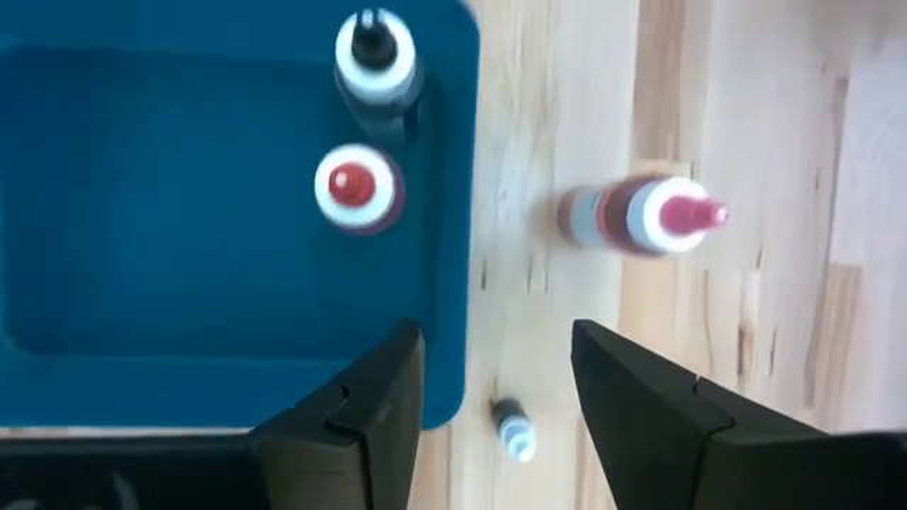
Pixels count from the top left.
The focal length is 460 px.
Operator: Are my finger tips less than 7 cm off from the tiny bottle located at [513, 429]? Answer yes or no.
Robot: no
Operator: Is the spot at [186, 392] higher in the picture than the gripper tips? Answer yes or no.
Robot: No.
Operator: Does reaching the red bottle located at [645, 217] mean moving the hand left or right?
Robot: From what I can see, right.
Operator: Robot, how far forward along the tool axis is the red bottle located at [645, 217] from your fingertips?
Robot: Approximately 2.8 in.
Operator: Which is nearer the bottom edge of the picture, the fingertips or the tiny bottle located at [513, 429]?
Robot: The tiny bottle located at [513, 429] is nearer the bottom of the picture than the fingertips.
